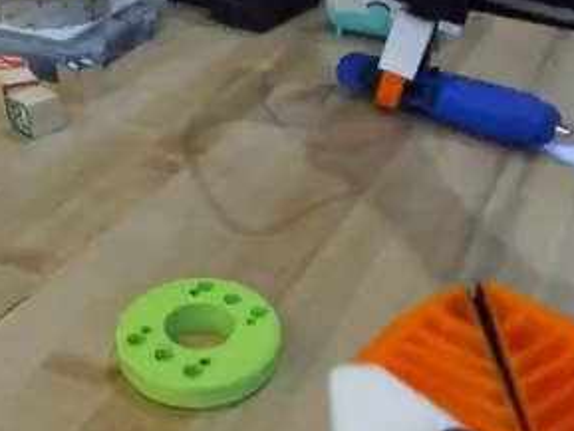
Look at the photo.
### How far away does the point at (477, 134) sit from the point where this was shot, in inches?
25.6

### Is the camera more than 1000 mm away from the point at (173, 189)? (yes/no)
No.

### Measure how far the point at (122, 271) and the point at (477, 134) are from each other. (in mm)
352

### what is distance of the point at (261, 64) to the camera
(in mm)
756

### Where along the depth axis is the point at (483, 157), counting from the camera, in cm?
61.7

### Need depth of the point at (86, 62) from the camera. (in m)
0.660

